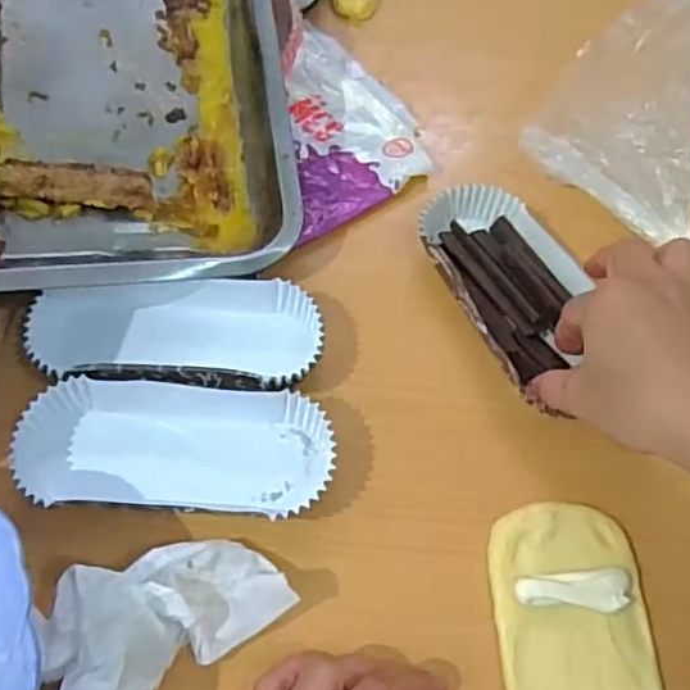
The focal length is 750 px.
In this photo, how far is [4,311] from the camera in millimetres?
420

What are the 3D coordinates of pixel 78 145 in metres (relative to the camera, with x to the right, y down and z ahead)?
(-0.155, -0.116, 0.427)

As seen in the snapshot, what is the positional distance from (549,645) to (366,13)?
1.427 ft

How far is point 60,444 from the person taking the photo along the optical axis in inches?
14.93

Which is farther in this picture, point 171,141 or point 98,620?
point 171,141

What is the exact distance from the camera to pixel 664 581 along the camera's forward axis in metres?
0.40

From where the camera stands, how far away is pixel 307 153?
0.48 meters

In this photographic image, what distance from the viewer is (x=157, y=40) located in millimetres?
461

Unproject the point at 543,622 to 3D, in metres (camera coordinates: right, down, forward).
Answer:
(0.090, 0.125, 0.349)

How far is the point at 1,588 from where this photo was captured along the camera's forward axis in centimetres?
28.7

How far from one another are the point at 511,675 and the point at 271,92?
331 mm

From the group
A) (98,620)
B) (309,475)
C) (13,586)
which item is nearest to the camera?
(13,586)

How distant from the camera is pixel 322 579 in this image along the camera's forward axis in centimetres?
36.2

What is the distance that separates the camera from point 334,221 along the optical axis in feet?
1.48

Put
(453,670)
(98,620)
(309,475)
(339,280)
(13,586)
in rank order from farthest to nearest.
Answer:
(339,280) > (309,475) > (453,670) > (98,620) > (13,586)

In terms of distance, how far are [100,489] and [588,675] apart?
0.24 meters

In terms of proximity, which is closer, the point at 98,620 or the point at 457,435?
the point at 98,620

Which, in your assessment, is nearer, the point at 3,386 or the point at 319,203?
the point at 3,386

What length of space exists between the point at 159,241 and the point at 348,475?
17.2 centimetres

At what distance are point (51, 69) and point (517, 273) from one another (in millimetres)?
304

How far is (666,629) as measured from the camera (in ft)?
1.29

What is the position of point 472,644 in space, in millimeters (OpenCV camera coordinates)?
(58, 135, 352)

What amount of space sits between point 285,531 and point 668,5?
368mm
